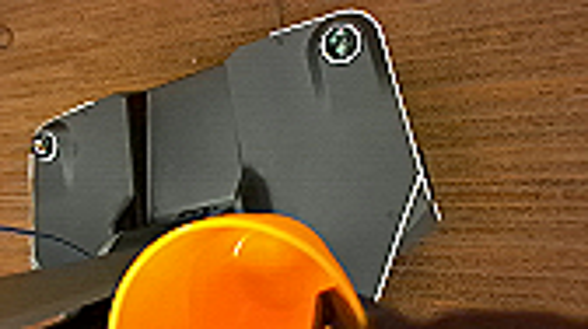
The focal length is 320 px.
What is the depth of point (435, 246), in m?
0.58
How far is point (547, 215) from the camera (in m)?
0.54
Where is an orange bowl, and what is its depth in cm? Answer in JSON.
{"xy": [236, 274], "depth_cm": 16.3}
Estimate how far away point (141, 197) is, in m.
0.51
